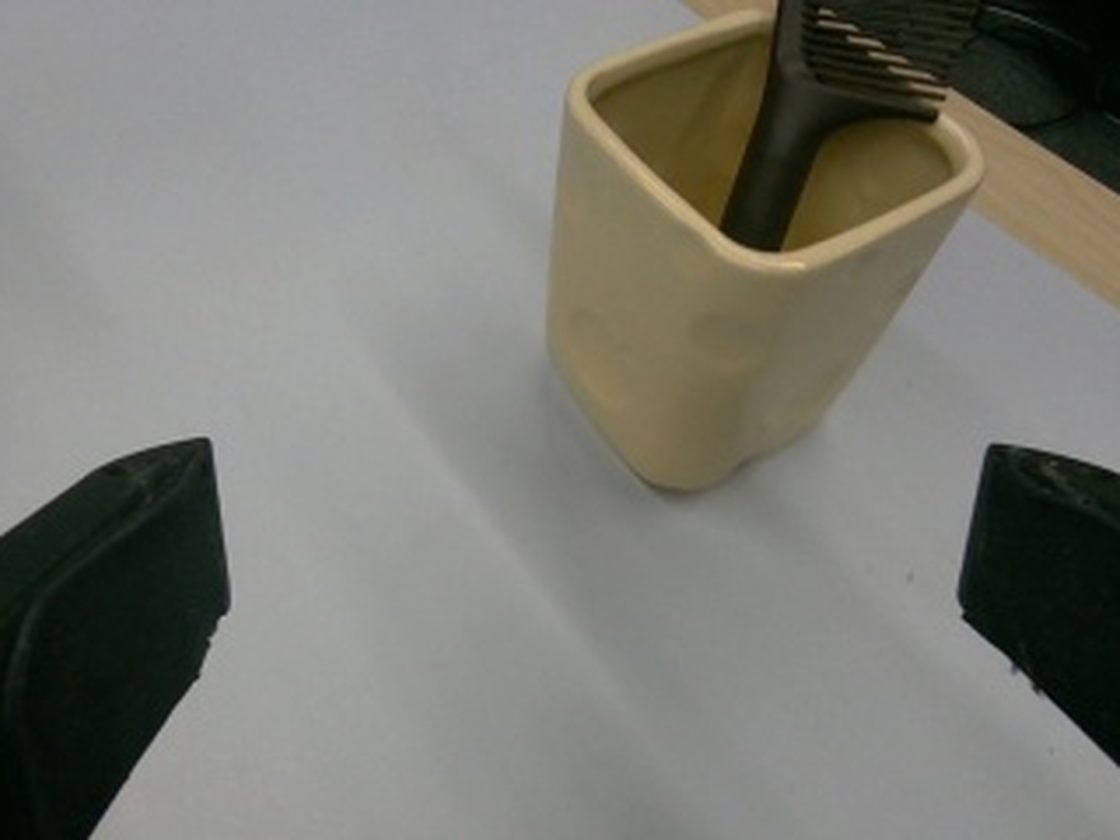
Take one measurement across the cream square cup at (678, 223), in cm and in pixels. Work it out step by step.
Real size: about 10.0 cm
Endpoints: (562, 150), (869, 345)
Apparent size = sqrt((869 - 562)^2 + (345 - 150)^2) = 364 px
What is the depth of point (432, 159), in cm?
33.4
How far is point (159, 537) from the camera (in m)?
0.072
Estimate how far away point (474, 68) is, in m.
0.371
